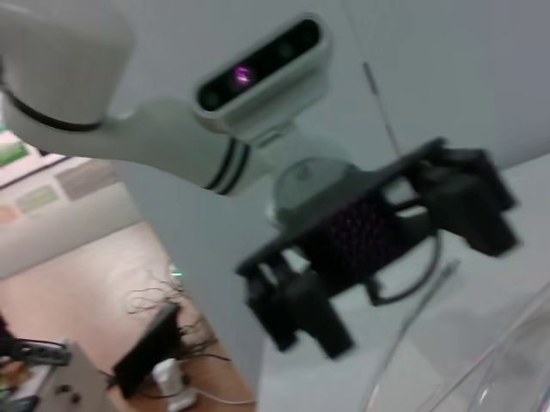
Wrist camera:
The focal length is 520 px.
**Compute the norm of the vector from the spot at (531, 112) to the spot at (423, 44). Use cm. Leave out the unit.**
17.9

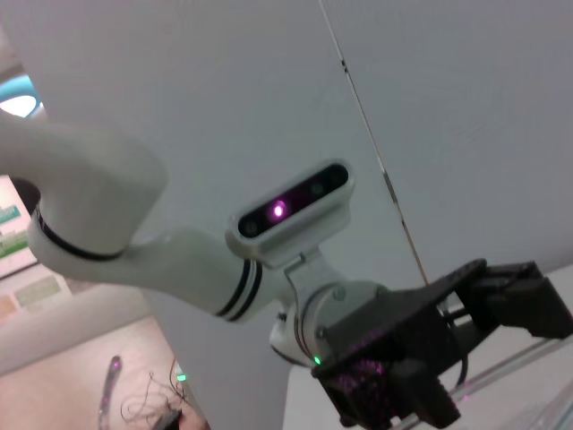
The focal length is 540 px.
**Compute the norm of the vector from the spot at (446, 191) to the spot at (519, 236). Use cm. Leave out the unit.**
12.2

